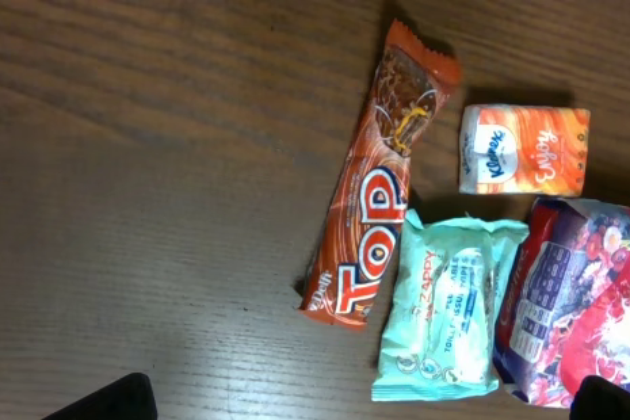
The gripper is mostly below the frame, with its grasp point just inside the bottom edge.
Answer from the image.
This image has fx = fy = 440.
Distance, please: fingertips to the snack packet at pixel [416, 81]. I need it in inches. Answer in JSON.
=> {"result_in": 7.6}
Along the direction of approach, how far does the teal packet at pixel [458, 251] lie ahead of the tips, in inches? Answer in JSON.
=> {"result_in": 6.3}
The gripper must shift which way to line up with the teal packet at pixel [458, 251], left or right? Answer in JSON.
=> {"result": "right"}
